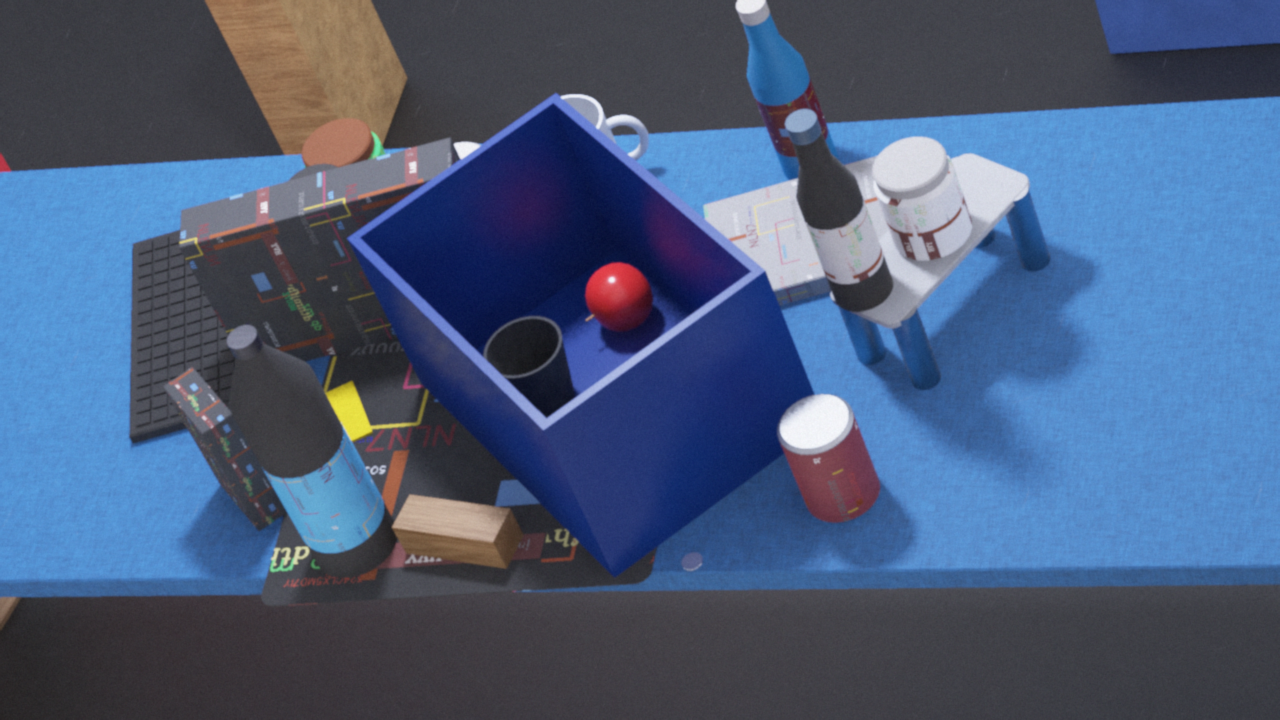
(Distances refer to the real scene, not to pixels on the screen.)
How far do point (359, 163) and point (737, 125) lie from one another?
135.0cm

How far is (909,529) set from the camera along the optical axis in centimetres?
344.6

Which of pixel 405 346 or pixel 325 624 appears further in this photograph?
pixel 325 624

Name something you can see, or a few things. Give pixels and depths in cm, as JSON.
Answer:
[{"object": "coin", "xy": [692, 561], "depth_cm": 349.8}, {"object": "bottle", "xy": [778, 82], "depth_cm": 370.9}]

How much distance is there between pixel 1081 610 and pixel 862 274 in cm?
91.5

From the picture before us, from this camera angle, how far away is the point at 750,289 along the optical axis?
3.42 meters

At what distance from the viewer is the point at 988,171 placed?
3591mm

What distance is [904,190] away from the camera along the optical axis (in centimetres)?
346.2

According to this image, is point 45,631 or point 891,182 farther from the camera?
point 45,631

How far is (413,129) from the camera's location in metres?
5.21

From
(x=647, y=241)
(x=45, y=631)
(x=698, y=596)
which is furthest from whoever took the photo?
(x=45, y=631)

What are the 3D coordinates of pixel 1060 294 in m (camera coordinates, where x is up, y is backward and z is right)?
(0.064, -3.593, 0.414)

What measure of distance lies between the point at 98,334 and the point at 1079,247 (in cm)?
109.2

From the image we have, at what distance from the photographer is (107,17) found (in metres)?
5.61

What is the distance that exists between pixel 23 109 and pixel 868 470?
2406 mm

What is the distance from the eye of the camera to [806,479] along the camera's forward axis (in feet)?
11.27

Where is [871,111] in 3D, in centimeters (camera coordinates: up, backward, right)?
(33.7, -494.4, 31.4)

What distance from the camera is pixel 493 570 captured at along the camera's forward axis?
11.710 ft
